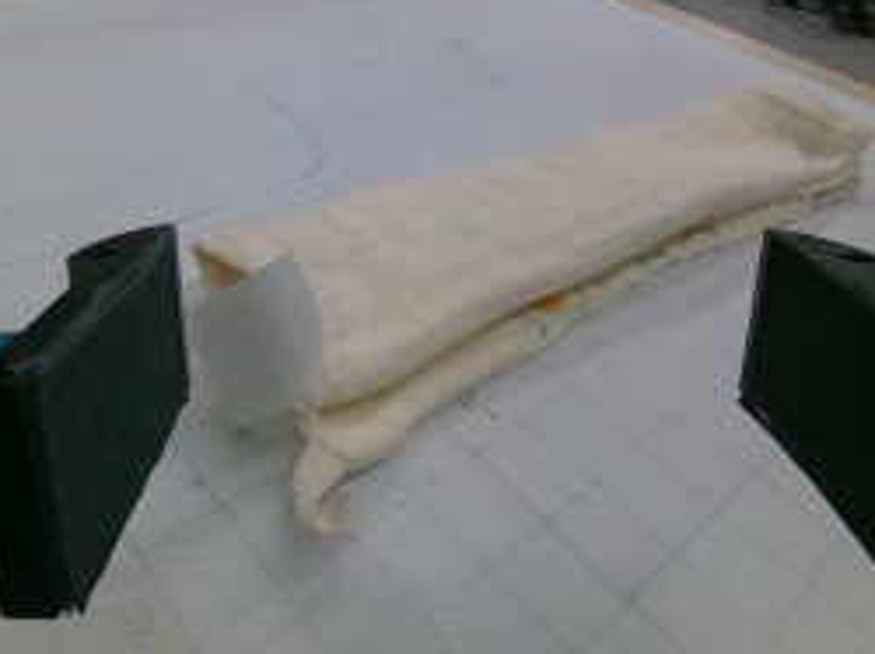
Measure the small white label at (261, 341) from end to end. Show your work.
Physical size ≈ 3.2 cm
Edges: (236, 283), (292, 411)
Size in the image = √((292 − 236)² + (411 − 283)²) = 140 px
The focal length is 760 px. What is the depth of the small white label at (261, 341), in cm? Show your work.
Distance from the camera = focal length × physical size ÷ size in the image = 760 × 3.2 ÷ 140 = 17.4 cm
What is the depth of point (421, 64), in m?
0.40
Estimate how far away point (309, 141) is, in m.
0.31
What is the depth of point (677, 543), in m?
0.18
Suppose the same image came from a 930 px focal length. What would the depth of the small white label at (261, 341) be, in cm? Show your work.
Distance from the camera = focal length × physical size ÷ size in the image = 930 × 3.2 ÷ 140 = 21.3 cm
